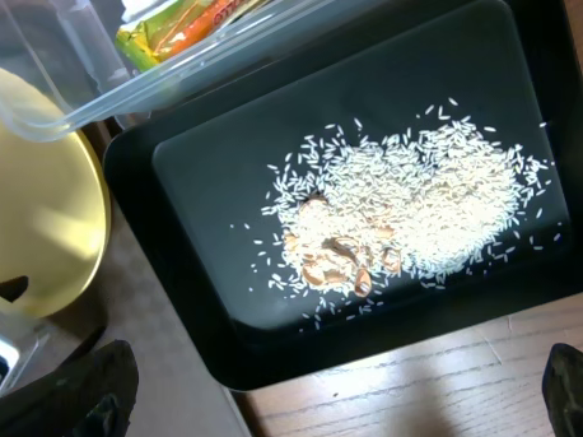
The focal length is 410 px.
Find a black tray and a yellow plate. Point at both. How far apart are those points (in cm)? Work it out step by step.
Black tray: at (402, 61), depth ≈ 24.9 cm
Yellow plate: at (21, 198), depth ≈ 30.1 cm
Gap in the image plane ≈ 28.3 cm
Depth gap = 30.1 − 24.9 = 5.2 cm
Total distance = √(gap in the image plane² + depth gap²) = √(28.3² + 5.2²) = 28.8 cm
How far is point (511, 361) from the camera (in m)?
0.302
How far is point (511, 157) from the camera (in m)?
0.258
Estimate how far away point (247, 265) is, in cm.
29.8
